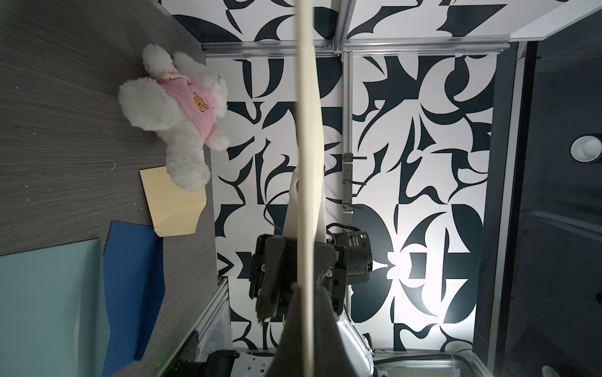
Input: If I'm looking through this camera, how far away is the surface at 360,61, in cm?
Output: The distance between the lens and the surface at 360,61 is 69.4 cm.
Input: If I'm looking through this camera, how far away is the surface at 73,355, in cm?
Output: The distance between the lens and the surface at 73,355 is 28.2 cm.
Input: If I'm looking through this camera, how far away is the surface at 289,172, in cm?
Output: The distance between the lens and the surface at 289,172 is 74.3 cm.
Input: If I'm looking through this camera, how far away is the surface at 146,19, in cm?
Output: The distance between the lens and the surface at 146,19 is 42.3 cm.
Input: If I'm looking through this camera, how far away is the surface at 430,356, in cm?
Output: The distance between the lens and the surface at 430,356 is 77.4 cm.
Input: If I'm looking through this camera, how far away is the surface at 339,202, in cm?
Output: The distance between the lens and the surface at 339,202 is 74.4 cm.
